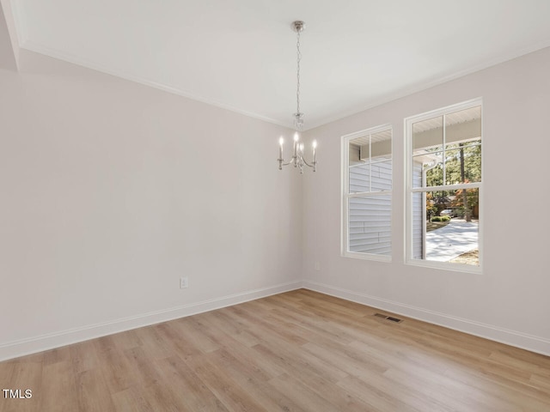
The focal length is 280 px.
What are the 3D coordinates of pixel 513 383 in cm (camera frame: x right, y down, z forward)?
(178, 133, 209)

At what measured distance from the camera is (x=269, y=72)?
3.12 metres

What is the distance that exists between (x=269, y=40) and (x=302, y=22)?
370mm

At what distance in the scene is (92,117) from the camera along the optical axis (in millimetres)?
2908

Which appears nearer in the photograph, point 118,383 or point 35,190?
point 118,383

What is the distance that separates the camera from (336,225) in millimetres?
4371

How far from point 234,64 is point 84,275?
8.76 ft

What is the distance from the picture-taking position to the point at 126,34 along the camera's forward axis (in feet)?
8.14

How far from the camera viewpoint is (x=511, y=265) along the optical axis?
8.91ft

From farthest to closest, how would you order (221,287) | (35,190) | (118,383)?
1. (221,287)
2. (35,190)
3. (118,383)

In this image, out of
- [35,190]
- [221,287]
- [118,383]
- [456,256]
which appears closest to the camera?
[118,383]

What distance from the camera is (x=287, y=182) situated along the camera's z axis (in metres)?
4.73

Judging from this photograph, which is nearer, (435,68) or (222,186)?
(435,68)

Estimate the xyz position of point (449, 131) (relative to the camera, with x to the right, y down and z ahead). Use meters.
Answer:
(2.06, -0.87, 3.28)

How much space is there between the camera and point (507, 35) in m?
2.47

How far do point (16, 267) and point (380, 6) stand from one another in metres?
3.79

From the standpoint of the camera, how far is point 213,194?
3812 mm

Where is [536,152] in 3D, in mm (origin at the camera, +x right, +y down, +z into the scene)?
(2444, -502, 2607)

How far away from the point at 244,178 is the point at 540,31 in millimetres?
3435

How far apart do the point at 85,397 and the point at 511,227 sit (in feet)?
12.7

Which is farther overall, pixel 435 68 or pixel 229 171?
pixel 229 171

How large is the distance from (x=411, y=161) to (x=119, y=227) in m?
3.58

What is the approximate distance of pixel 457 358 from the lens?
245cm
